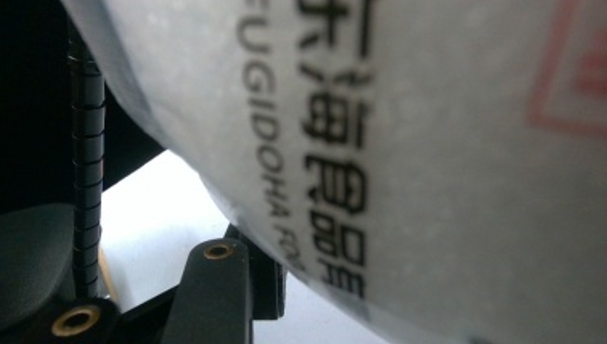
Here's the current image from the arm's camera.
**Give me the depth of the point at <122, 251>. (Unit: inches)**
11.4 inches

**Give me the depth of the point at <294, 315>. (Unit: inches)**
8.1 inches

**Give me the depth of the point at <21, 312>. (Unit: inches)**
6.1 inches

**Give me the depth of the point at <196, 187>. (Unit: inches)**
12.6 inches

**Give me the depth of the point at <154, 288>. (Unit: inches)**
9.9 inches

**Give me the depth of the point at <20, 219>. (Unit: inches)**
8.1 inches

